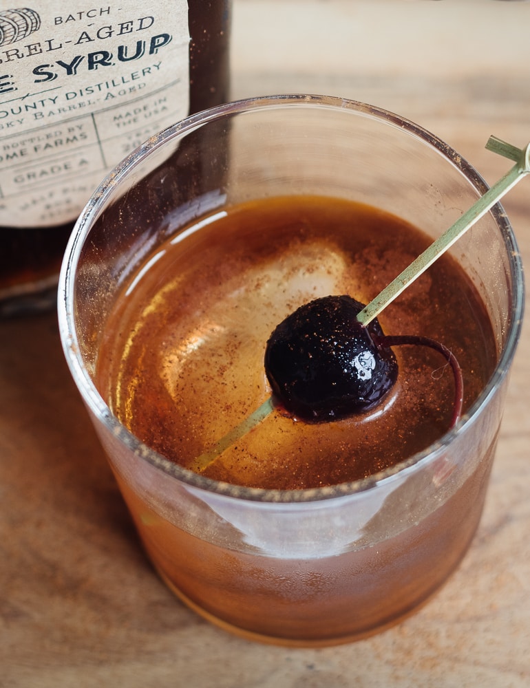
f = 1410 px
Tell me how far it is between the wooden cocktail pick seen at (402, 276) and the glass rim seen at (263, 492). Use centimetres. Answer in a sentence.
=> It's about 5 cm.
Report the depth value at the dark red cherry. Use centimetres. Answer in a sentence.
=> That's 26 cm.
I'd like the distance from the camera to the wooden cocktail pick. Use centimetres. Tell me briefly.
=> Somewhere near 25 cm.
Checking: how far is pixel (98, 62) from my camera right now, in centimetres? Tell me briefly.
=> 29 cm or so.
I'd like to know the distance between the dark red cherry seen at (328, 360) and pixel (225, 228). Use centimetres. Tell me briefly.
=> Roughly 6 cm in a straight line.
At what distance from the camera does the glass rim appear, in centimetres? Answer in a sentence.
=> I'd estimate 23 cm.
Depth of pixel (106, 374) from the viewer, in centimetres? Tell me briefly.
=> Approximately 29 cm.
How far is pixel (87, 148) from me, looking through this camera, in centimetres? Answer in a sentence.
=> Its depth is about 31 cm.
